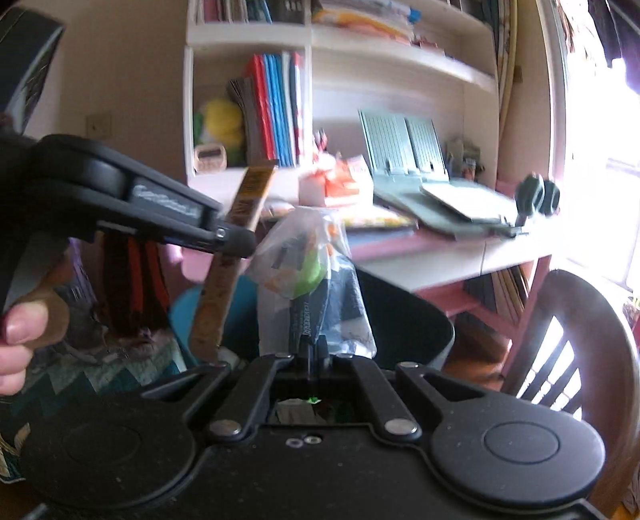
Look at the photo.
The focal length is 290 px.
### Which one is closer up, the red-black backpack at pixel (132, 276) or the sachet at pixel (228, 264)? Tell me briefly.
Should be the sachet.

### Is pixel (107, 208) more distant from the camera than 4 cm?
Yes.

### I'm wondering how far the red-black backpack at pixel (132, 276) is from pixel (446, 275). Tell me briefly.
Best guess: 80.1 cm.

